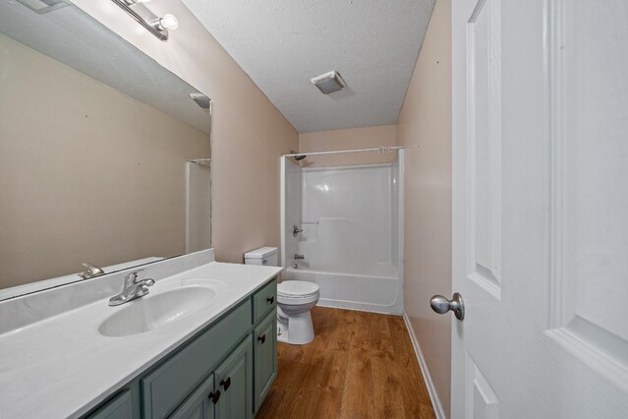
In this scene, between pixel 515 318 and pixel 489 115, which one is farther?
pixel 489 115

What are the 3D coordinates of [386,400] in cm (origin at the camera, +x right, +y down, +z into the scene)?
(44, 115, 132)

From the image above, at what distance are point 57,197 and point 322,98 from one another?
7.02 ft

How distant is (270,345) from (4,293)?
3.48 ft

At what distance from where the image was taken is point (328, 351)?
69.6 inches

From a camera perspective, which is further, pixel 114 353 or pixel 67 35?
pixel 67 35

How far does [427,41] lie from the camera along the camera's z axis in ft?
4.71

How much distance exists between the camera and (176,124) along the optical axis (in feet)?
4.09

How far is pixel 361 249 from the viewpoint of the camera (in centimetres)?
311

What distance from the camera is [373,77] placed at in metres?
1.94

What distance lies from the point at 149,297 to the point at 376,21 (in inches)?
77.6

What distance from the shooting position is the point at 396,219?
268cm

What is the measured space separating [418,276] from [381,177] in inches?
64.2

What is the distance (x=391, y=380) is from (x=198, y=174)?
72.9 inches

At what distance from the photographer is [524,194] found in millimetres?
332

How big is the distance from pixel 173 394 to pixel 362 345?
5.14 ft

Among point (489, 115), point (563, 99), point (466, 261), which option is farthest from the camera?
point (466, 261)

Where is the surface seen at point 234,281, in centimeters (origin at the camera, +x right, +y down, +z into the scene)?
(-40, 37, 111)

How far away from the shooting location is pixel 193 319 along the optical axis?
750 millimetres

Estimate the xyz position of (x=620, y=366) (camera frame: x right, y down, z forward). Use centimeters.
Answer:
(29, 15, 21)

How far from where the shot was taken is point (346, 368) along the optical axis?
5.22ft

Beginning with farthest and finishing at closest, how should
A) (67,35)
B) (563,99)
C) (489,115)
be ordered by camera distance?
(67,35) > (489,115) > (563,99)

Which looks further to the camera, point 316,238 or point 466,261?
point 316,238
